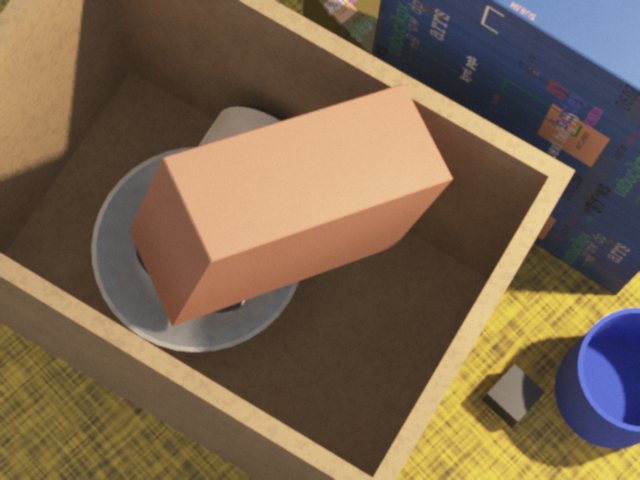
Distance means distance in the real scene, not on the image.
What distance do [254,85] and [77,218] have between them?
0.548 feet

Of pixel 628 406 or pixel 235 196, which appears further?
pixel 628 406

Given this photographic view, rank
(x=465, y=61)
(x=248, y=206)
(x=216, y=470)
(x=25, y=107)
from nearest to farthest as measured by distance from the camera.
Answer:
1. (x=248, y=206)
2. (x=465, y=61)
3. (x=25, y=107)
4. (x=216, y=470)

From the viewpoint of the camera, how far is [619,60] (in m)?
0.704

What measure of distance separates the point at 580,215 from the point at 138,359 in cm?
30.3

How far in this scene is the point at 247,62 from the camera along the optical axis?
85.0cm

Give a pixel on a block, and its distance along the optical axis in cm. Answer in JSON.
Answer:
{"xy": [513, 396], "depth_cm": 91.7}

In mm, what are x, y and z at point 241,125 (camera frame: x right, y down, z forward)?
(-47, -69, 878)

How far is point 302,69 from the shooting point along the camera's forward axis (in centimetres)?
81.1

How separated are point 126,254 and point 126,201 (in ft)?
0.113

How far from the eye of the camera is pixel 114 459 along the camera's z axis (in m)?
0.925

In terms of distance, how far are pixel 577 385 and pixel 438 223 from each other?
133mm

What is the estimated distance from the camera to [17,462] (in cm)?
92.2

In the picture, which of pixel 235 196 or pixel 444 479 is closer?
pixel 235 196

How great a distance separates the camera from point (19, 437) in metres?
0.926

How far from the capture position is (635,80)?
27.61 inches

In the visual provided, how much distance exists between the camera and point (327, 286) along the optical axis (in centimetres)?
95.6

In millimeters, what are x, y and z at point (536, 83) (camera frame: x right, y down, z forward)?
(113, -82, 761)
